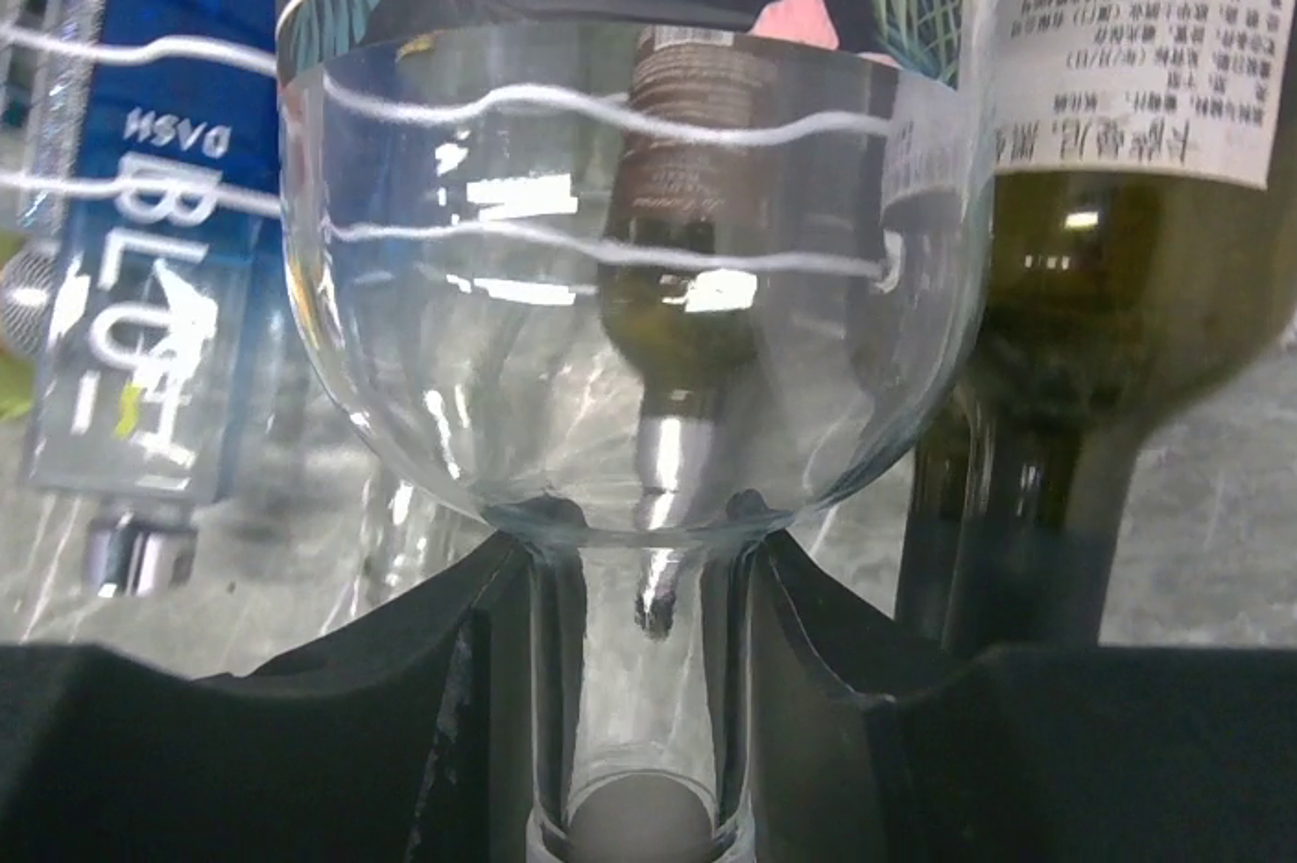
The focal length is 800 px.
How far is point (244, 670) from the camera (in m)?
0.332
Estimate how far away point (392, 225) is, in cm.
8.6
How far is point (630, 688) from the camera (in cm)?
11.5
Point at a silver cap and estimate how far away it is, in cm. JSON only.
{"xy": [139, 554], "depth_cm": 27.8}
